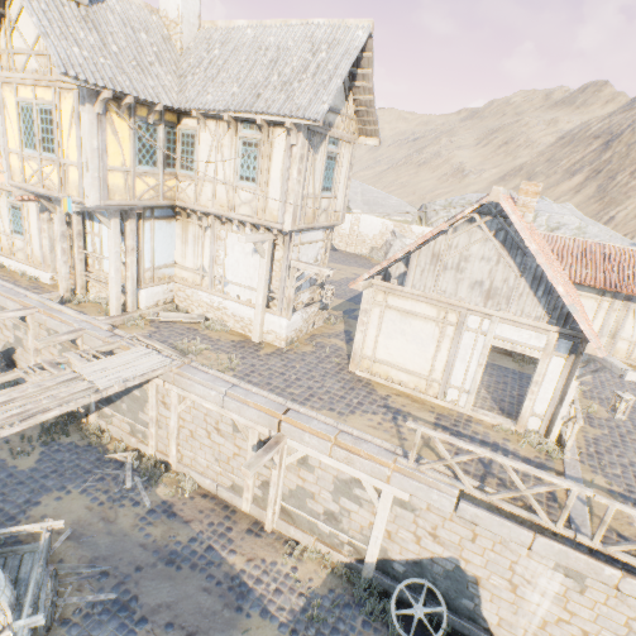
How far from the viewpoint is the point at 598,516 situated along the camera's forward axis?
838 cm

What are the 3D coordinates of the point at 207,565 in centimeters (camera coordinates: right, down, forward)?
(-261, 588, 972)

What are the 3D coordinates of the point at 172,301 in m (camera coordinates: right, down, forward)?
(-5.57, -0.64, 15.58)

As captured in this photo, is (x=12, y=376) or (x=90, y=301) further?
(x=90, y=301)

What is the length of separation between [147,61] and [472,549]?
1544 cm

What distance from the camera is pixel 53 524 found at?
26.4 feet

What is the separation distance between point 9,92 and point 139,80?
154 inches

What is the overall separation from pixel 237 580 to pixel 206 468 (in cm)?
320

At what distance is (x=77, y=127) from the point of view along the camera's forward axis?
35.1ft

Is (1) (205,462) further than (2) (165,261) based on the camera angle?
No

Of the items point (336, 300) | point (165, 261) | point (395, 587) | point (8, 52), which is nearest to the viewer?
point (395, 587)

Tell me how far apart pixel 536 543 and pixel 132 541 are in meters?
9.09

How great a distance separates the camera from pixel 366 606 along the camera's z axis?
9213 mm

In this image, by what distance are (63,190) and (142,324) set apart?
4.53 metres

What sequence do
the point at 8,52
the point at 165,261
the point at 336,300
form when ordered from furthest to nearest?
the point at 336,300, the point at 165,261, the point at 8,52

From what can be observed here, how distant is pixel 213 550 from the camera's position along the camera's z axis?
10.1 metres

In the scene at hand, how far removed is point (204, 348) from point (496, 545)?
9.28 metres

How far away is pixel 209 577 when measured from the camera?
31.0 feet

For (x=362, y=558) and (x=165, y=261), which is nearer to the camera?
(x=362, y=558)

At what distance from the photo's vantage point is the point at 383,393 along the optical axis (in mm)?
11872

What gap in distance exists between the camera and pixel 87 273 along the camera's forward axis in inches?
588

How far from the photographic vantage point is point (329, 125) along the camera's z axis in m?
12.7

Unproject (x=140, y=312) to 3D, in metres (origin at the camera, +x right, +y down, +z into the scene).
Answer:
(-6.24, -0.19, 14.36)
